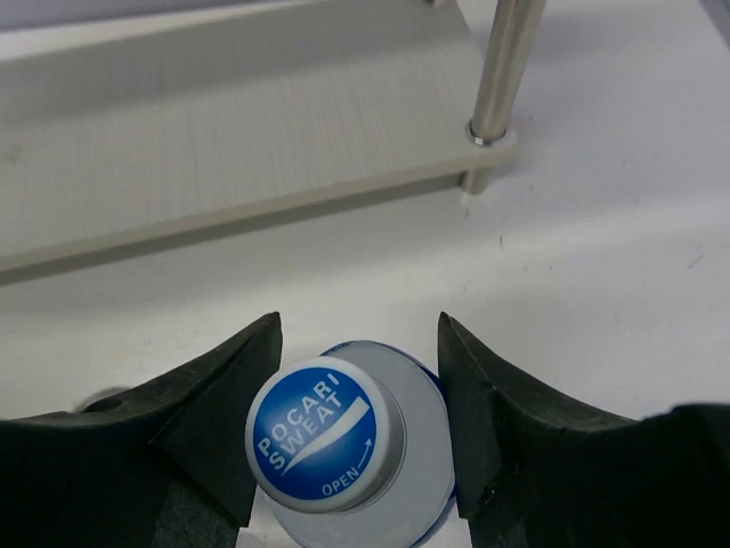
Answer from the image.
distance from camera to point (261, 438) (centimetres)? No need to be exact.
about 9 centimetres
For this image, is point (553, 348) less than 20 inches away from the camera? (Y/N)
Y
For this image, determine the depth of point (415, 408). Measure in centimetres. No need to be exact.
about 12 centimetres
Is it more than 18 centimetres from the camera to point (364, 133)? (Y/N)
Y
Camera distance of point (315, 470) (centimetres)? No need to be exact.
about 8 centimetres
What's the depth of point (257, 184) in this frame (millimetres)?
about 316 millimetres
